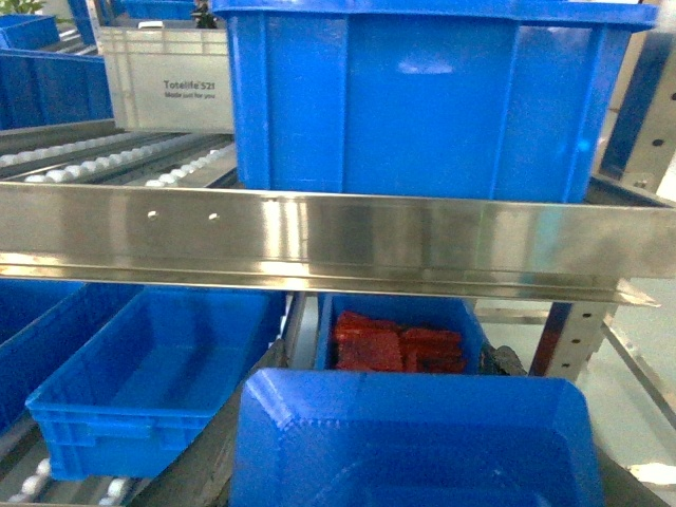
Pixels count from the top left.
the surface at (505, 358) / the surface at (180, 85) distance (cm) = 105.8
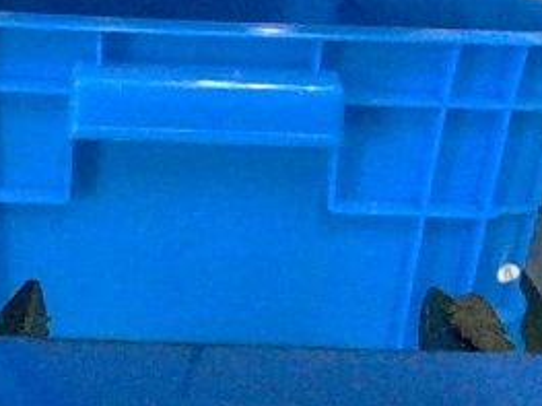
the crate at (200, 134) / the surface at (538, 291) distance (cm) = 21.8
